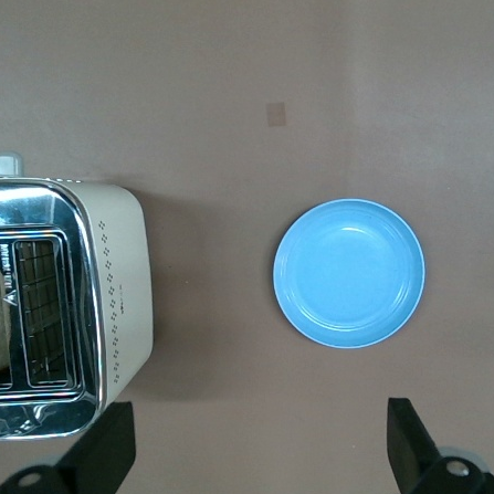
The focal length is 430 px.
Query: What is the fingertip distance to the toaster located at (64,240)? Measure in mm.
Result: approximately 303 mm
Query: Along the gripper's pointing direction, would the blue plate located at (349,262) lie beyond a 200 mm advance? Answer yes or no.
Result: yes
Query: Which horizontal and vertical shift centers the end effector on the blue plate? Measure in mm.
Result: 88 mm right, 7 mm up
